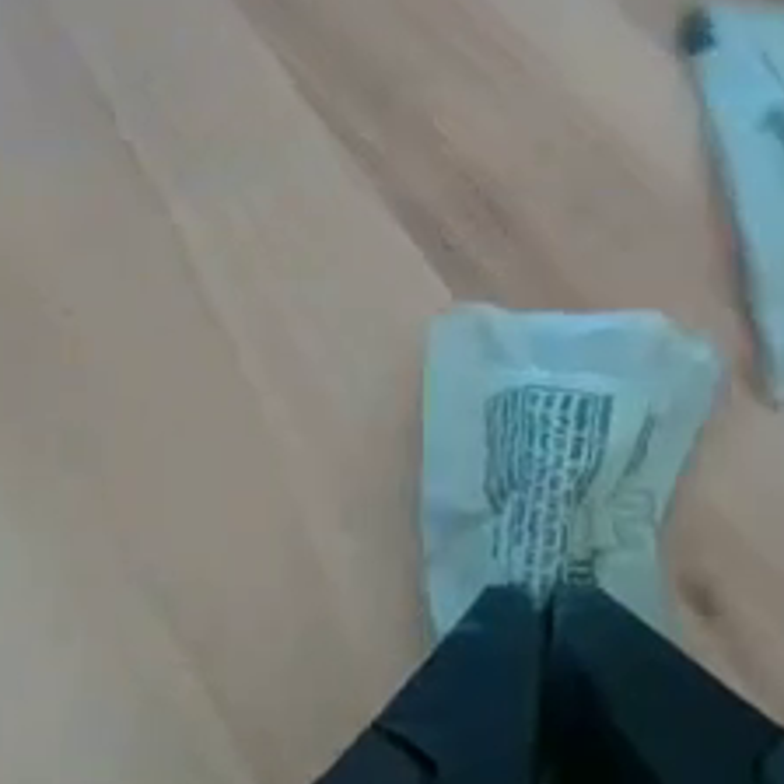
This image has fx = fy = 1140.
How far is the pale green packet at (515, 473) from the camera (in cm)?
12.3
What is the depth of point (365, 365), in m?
0.13
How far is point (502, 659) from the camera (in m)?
0.09
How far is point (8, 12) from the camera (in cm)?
14.9
